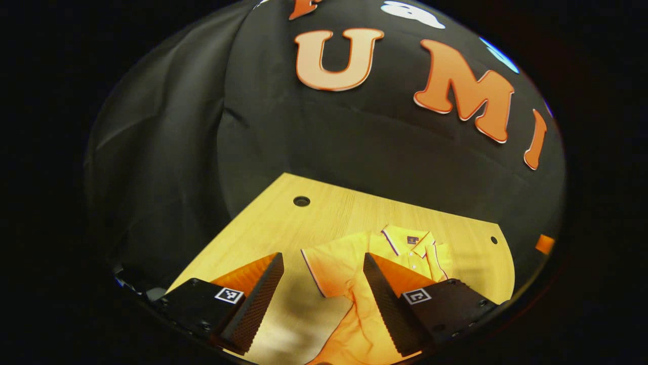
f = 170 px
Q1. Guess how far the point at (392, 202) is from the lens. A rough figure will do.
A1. 23 in.

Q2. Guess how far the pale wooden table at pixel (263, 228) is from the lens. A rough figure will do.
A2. 16 in.

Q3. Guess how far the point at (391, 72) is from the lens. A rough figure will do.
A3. 13 in.

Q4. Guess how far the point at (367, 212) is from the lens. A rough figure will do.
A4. 21 in.

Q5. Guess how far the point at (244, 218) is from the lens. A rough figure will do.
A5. 17 in.

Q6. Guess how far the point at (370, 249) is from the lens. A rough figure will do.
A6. 15 in.

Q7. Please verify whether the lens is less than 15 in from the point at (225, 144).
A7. No.

